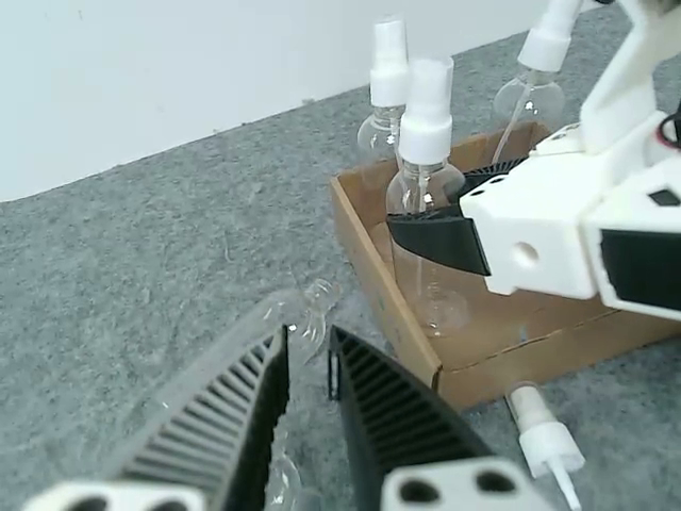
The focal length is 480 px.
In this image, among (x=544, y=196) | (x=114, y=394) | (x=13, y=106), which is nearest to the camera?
(x=544, y=196)

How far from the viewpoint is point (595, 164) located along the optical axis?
0.142 m

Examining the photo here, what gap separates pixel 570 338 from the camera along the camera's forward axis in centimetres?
22.8

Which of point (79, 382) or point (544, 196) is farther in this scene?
point (79, 382)

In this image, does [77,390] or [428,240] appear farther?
[77,390]

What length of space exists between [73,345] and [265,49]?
29.8 centimetres

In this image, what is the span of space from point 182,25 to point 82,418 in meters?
0.311

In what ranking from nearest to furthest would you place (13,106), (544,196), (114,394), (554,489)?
(544,196)
(554,489)
(114,394)
(13,106)

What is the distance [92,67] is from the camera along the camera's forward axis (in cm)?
39.0

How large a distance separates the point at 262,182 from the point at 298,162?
0.115ft

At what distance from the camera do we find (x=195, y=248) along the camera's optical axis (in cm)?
33.5

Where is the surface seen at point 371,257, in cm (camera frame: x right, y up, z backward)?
(1.7, 0.2, -25.4)

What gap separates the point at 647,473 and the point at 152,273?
298 millimetres

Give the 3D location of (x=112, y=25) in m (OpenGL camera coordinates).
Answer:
(-0.178, 0.184, -0.377)

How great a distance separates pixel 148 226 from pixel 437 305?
0.220 metres

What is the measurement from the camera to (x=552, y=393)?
239 mm

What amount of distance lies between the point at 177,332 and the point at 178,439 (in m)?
0.214

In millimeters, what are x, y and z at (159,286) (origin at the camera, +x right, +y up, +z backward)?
(-118, -18, -315)

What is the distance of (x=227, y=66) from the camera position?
1.419ft

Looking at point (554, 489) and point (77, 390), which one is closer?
point (554, 489)

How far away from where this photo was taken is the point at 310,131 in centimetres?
41.7

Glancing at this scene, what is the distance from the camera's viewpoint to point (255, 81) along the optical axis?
45.1cm

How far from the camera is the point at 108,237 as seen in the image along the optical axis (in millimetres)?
354
